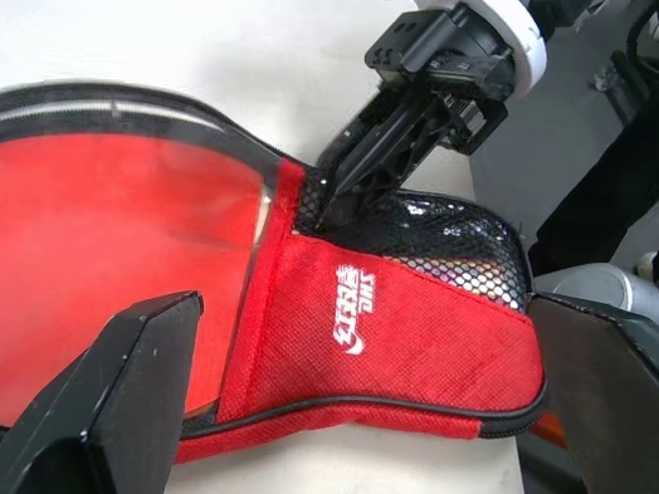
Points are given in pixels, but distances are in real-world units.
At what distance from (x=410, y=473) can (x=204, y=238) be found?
0.13 m

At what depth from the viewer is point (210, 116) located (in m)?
0.25

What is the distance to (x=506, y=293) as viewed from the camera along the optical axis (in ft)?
0.74

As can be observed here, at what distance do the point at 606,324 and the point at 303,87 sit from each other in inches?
10.84

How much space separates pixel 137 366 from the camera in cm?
6.9

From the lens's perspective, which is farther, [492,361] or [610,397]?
[492,361]

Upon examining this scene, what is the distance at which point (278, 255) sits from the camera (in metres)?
0.21

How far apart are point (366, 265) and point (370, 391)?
0.06 meters

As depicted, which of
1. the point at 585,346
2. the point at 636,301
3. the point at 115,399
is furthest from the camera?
the point at 636,301

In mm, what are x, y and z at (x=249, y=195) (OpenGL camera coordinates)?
(-37, 24, -230)

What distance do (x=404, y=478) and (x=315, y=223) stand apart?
111 millimetres

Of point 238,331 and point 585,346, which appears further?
point 238,331

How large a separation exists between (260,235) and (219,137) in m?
0.06

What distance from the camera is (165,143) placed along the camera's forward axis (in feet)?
0.78

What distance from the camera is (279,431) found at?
16.8cm

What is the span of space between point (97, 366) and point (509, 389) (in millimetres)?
169

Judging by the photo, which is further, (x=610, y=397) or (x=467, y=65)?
(x=467, y=65)

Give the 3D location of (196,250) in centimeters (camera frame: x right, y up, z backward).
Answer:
(-5.6, -0.2, -20.9)

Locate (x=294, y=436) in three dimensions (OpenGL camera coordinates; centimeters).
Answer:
(-1.3, -7.1, -18.2)

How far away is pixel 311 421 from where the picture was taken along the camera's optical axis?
0.560 feet

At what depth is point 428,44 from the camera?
0.628 ft

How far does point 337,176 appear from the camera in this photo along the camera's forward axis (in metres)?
0.22

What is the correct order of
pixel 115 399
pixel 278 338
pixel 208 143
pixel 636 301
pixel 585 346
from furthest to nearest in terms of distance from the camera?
pixel 636 301 > pixel 208 143 > pixel 278 338 > pixel 585 346 > pixel 115 399
